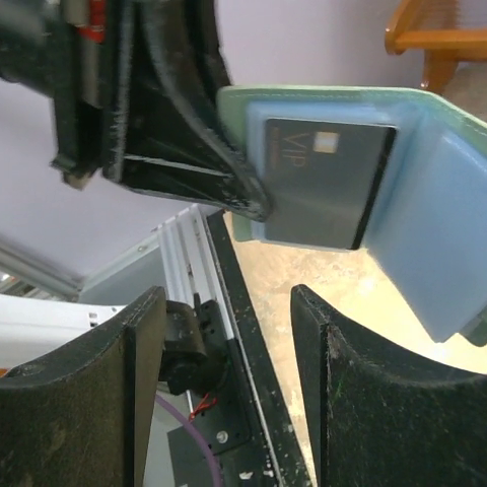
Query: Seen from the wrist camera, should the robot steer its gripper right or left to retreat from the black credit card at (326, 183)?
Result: left
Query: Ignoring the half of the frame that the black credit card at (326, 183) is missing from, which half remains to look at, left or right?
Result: right
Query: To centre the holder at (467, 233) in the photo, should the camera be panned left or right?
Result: right
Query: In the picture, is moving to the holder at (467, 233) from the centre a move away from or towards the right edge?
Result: towards
